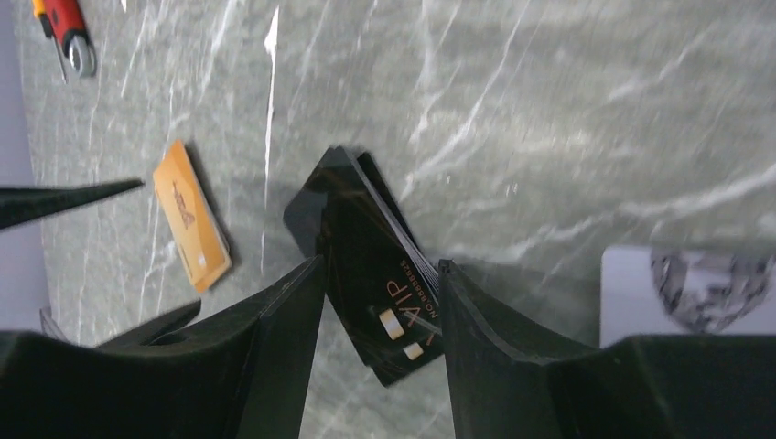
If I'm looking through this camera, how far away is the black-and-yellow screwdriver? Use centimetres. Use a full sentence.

In this image, the depth of the black-and-yellow screwdriver is roughly 35.6 centimeters.

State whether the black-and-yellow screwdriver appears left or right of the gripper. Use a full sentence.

With the gripper as reference, the black-and-yellow screwdriver sits to the left.

